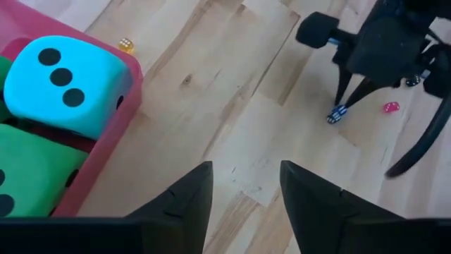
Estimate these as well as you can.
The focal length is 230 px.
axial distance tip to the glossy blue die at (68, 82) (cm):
10
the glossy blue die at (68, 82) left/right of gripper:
left
